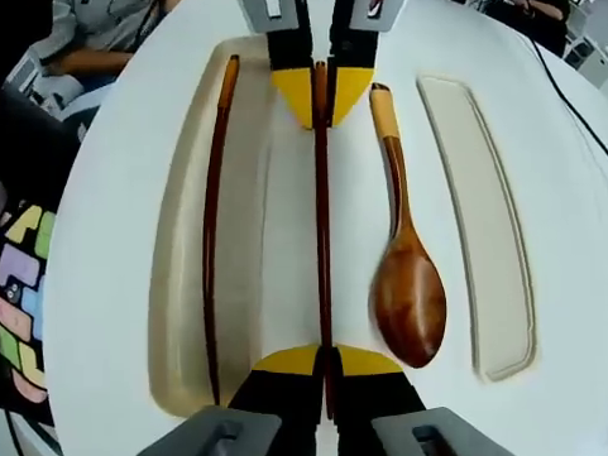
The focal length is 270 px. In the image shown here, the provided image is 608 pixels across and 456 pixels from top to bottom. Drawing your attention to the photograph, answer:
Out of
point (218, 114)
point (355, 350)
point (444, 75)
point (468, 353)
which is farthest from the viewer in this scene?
point (444, 75)

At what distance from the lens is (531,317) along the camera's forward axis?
125 mm

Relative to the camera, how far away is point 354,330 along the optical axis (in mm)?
125

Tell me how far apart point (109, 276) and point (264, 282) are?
0.099m

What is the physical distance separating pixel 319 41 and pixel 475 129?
16.0cm

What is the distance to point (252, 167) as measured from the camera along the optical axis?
0.501 ft

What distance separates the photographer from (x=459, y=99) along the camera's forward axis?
18.5 cm

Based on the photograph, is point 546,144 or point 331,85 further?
point 546,144

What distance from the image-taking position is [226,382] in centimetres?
11.4

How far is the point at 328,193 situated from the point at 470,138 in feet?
0.427

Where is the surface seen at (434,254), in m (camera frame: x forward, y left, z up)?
(0.140, -0.074, -0.015)

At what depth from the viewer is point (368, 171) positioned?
15.5 cm

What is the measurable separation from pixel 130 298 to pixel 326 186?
0.129 metres

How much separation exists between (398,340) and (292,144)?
126 mm

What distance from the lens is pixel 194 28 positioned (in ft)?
0.694

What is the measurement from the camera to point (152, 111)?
0.168 meters

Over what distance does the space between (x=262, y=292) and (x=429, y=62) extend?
249 mm

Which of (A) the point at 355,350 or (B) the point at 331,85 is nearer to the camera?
(A) the point at 355,350

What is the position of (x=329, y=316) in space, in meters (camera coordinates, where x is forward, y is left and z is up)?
(0.123, -0.012, -0.043)

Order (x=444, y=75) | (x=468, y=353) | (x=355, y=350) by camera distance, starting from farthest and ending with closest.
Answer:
(x=444, y=75), (x=468, y=353), (x=355, y=350)

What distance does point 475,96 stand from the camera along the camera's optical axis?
0.621 ft

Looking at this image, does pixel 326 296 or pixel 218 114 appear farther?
pixel 218 114

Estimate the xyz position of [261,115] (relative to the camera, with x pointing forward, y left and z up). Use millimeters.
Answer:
(166, 30, 75)
